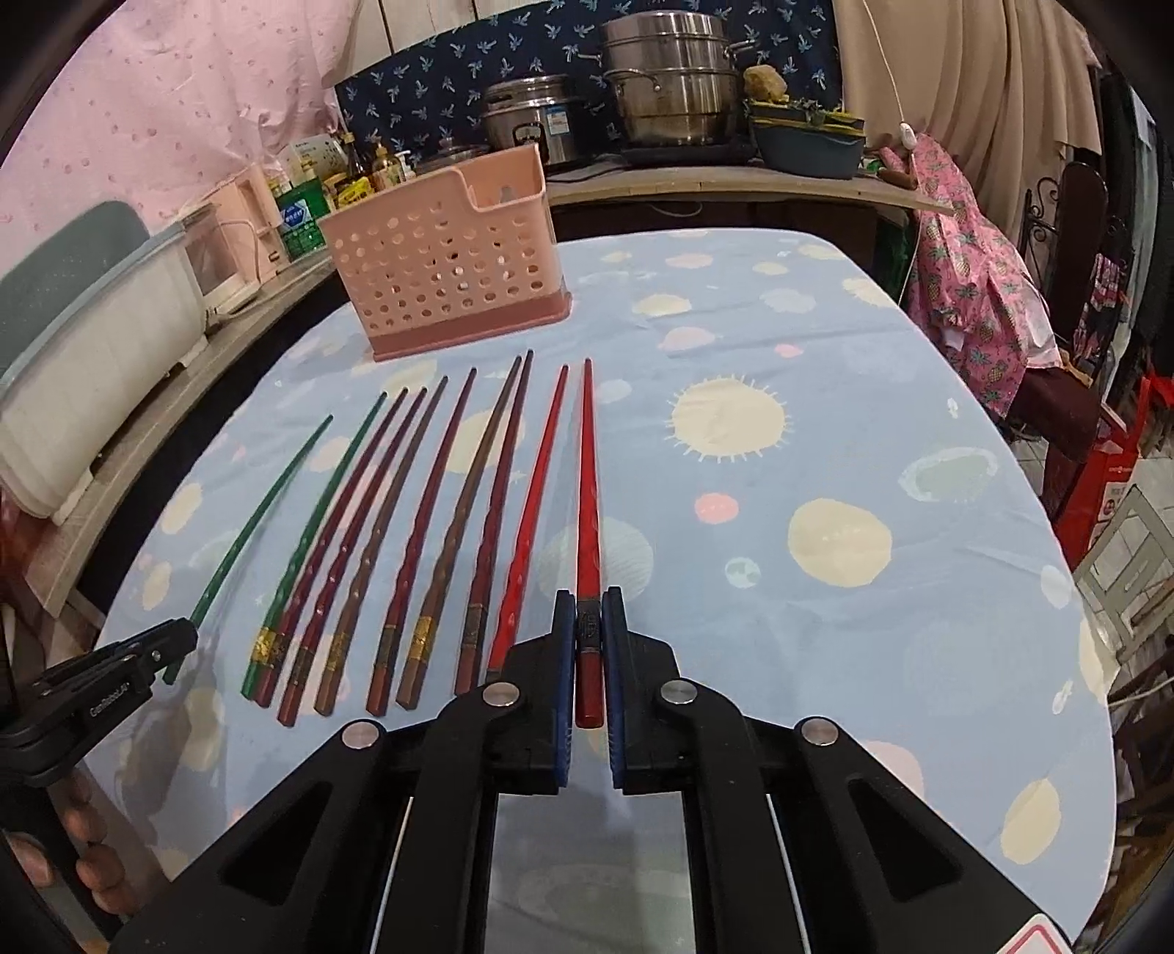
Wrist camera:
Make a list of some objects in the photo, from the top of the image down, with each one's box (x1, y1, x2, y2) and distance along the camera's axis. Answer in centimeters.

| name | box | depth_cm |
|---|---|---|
| silver rice cooker | [483, 75, 584, 169] | 72.9 |
| pink plastic basket | [319, 145, 571, 360] | 30.2 |
| brown wooden chopstick | [453, 350, 533, 695] | 15.9 |
| brown wooden chopstick | [396, 356, 522, 710] | 15.9 |
| brown wooden chopstick | [366, 368, 476, 716] | 17.4 |
| brown wooden chopstick | [315, 376, 448, 716] | 17.3 |

